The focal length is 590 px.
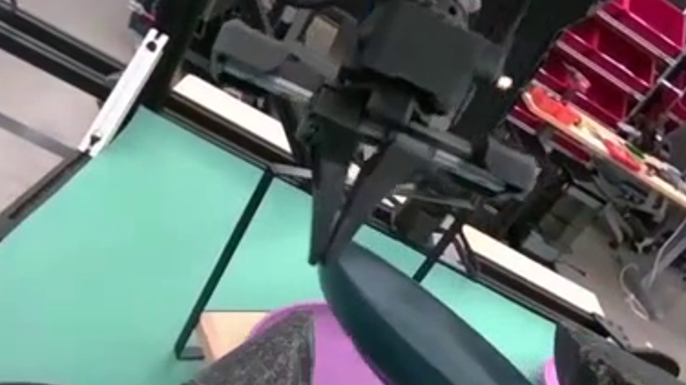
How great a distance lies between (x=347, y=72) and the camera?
300 millimetres

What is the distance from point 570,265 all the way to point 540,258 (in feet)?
1.110

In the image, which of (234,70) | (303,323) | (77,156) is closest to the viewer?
(303,323)

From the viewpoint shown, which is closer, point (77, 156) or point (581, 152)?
point (77, 156)

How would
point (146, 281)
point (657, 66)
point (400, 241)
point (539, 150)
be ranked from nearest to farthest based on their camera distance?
point (146, 281) → point (400, 241) → point (539, 150) → point (657, 66)

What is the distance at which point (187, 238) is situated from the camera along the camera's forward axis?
1.822ft

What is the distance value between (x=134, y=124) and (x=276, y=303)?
0.269 m

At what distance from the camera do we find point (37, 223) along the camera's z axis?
479 millimetres

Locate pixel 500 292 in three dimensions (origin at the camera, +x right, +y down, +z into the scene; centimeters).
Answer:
(20.7, 13.1, 75.6)

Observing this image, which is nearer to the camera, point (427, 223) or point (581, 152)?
point (427, 223)

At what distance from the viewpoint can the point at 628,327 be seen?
2983 mm

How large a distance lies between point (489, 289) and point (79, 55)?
1.880ft

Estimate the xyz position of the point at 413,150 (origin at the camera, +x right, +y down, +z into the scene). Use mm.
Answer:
(37, -21, 305)

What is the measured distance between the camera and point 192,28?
643 mm

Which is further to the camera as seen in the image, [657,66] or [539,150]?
[657,66]

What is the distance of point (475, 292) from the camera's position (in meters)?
0.729

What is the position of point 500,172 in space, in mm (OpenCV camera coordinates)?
(85, -10, 313)

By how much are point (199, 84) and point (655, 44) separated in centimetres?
419.6

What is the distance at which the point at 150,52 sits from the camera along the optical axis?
638 millimetres

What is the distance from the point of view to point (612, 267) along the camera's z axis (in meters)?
3.586

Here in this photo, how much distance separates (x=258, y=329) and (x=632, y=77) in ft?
14.585

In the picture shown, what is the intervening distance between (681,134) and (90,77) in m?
4.016

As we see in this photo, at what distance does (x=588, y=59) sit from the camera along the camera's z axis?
4200 mm
